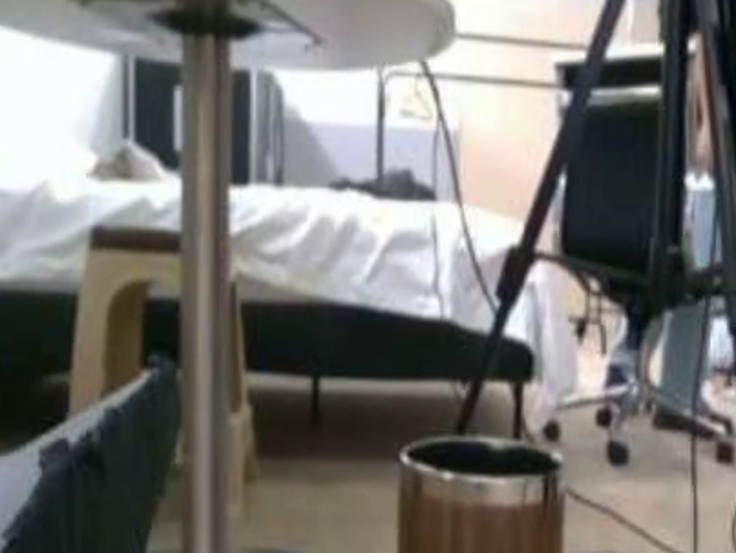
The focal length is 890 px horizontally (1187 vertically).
The camera sees pixel (572, 519) at a depth of 1.97 metres.
Pixel (285, 33) is at a depth of 1.41 metres.
The nearer to the camera, of pixel (629, 205) and pixel (331, 532), is pixel (331, 532).
The range from the camera to pixel (11, 387) is 2.49 metres.
Measured point to point, pixel (704, 402) and pixel (11, 387) are 2.26 metres apart.
The distance from the camera to pixel (351, 225) is 2.43 metres.
The depth at pixel (704, 402) is 3.11 metres.
